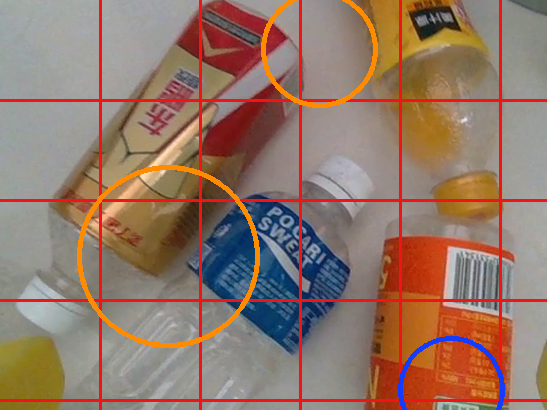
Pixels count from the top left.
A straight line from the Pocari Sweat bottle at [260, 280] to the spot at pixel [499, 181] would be 15.4 cm long.
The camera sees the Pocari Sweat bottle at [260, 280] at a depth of 19.9 cm.
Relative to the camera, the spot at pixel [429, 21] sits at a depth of 23.2 cm.
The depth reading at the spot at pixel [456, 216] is 22.5 cm.
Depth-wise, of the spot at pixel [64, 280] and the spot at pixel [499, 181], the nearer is the spot at pixel [64, 280].
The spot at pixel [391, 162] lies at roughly 27.4 cm from the camera.
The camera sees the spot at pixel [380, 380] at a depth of 19.8 cm.
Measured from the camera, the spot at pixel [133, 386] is 19.4 cm away.
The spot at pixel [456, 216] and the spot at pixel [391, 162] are 6.0 cm apart.
